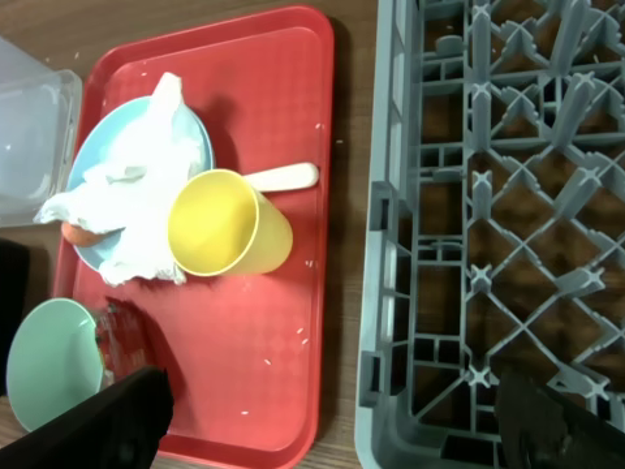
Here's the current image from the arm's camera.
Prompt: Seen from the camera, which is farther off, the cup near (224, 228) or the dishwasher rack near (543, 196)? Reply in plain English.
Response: Of the cup near (224, 228) and the dishwasher rack near (543, 196), the one with the larger depth is the cup.

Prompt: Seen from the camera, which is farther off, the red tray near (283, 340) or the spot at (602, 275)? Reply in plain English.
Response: Of the red tray near (283, 340) and the spot at (602, 275), the one with the larger depth is the red tray near (283, 340).

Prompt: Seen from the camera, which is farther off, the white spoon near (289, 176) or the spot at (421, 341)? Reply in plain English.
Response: Of the white spoon near (289, 176) and the spot at (421, 341), the one with the larger depth is the white spoon near (289, 176).

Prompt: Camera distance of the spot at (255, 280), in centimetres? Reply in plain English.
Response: In camera coordinates, the spot at (255, 280) has a depth of 37.1 cm.

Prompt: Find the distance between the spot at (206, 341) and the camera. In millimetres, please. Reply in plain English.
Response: The range from the camera to the spot at (206, 341) is 379 mm.

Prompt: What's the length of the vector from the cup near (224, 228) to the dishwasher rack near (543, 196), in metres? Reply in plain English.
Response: The straight-line distance between the cup near (224, 228) and the dishwasher rack near (543, 196) is 0.241 m.

